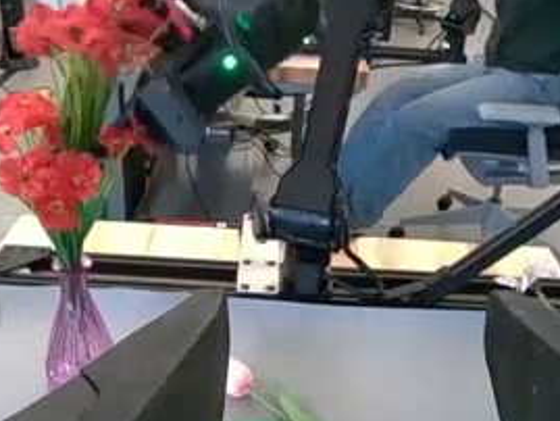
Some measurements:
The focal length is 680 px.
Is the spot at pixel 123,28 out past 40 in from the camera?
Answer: no
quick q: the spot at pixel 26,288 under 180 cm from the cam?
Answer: yes
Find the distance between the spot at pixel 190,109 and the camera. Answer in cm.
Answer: approx. 49.4 cm
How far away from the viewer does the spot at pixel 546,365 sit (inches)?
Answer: approx. 3.3 in
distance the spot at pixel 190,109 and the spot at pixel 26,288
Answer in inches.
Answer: approx. 16.0 in
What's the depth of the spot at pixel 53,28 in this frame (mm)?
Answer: approx. 467 mm
